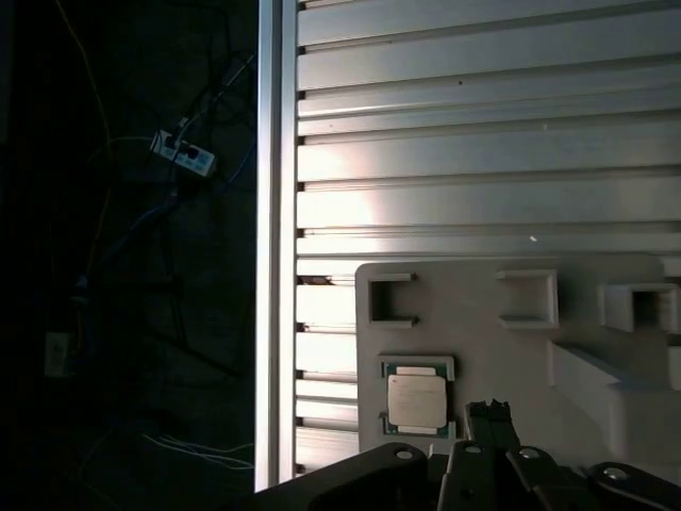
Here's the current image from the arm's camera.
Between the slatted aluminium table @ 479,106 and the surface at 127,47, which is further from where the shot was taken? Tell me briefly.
Probably the surface at 127,47.
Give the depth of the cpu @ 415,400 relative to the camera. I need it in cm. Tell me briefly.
Somewhere near 30.6 centimetres.
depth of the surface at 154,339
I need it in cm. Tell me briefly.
About 139.2 centimetres from the camera.
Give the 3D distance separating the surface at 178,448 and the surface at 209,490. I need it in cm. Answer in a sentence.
It's about 16.4 centimetres.
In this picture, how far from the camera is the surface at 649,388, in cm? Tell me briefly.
Around 16.6 centimetres.
